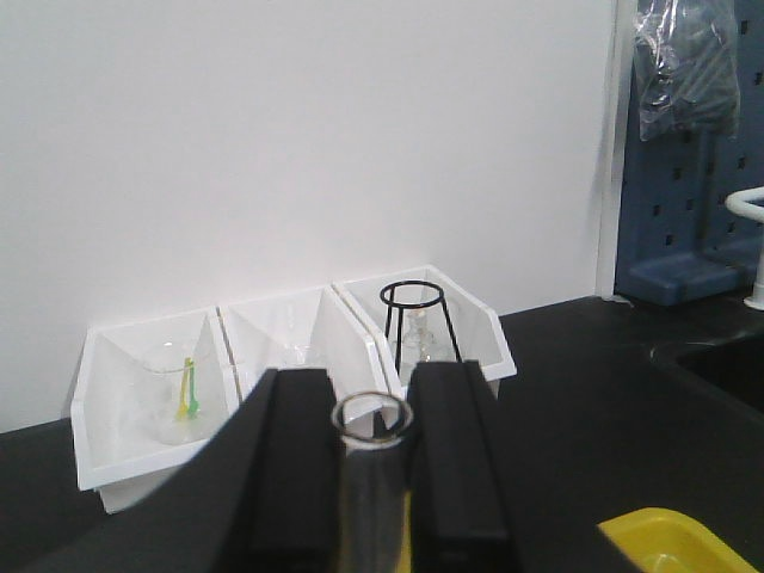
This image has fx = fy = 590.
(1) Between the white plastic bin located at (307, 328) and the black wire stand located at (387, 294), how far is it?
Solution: Close to 12.8 centimetres.
